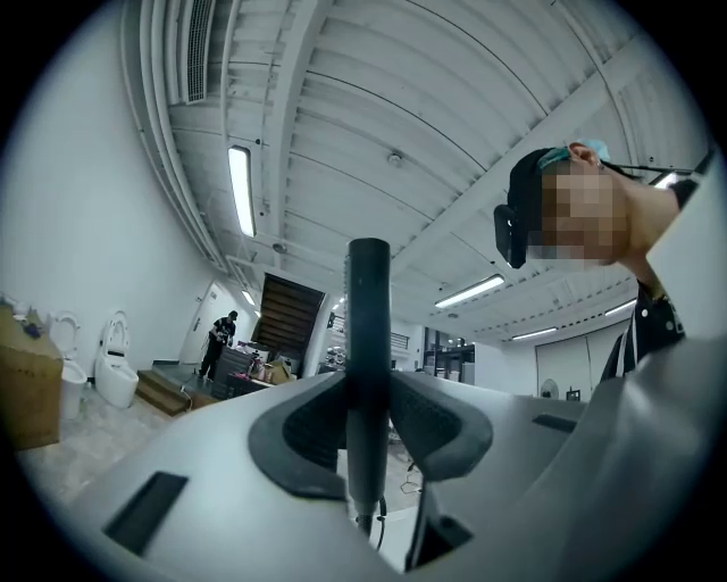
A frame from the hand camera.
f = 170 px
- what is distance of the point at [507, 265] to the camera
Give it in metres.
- It's roughly 1.919 m from the lens.
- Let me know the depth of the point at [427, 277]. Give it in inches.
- It's 102.1 in away.
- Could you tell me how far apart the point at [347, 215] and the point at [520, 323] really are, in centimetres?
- I'd say 467.1 cm.
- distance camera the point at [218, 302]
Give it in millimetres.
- The point at [218, 302] sits about 3648 mm away.
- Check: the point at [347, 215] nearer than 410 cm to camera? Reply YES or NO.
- YES
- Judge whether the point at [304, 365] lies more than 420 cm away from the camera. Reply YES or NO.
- NO
